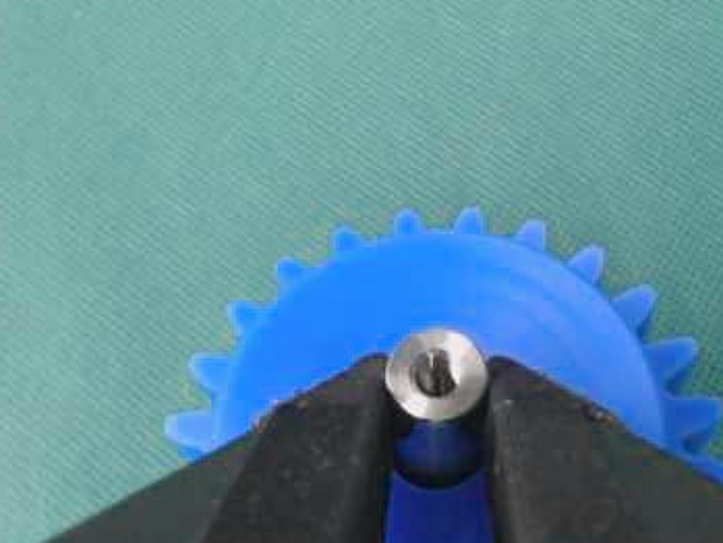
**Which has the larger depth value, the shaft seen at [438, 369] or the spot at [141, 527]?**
the shaft seen at [438, 369]

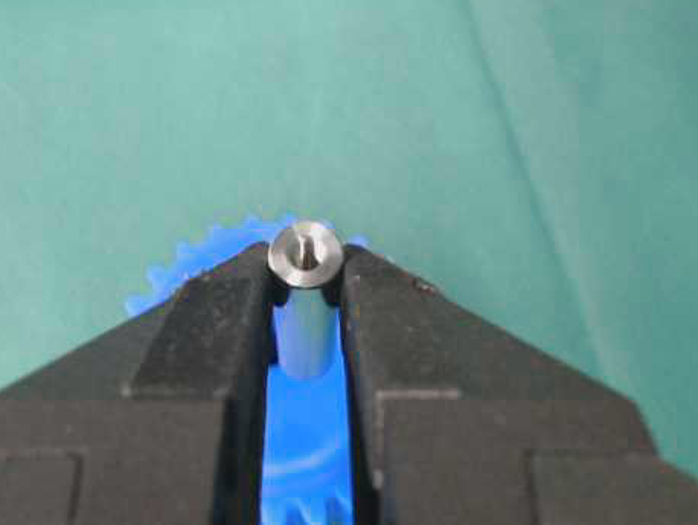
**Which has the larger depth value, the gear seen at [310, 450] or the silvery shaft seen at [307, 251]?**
the gear

